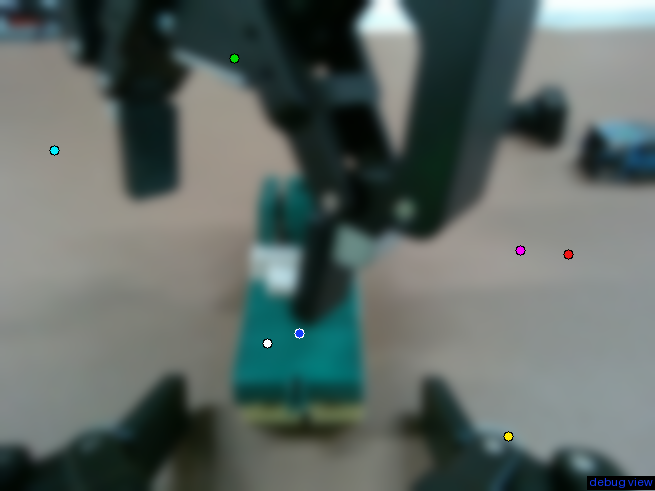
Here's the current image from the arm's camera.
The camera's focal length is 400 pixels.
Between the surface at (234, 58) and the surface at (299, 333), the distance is 3.5 in.
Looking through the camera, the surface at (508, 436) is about 5.4 in away.
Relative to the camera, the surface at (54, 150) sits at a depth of 12.6 in.
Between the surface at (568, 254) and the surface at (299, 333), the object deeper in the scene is the surface at (568, 254).
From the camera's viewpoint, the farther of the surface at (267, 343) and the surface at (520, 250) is the surface at (520, 250).
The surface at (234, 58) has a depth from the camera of 4.3 in.
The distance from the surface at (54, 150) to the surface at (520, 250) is 14.0 in.
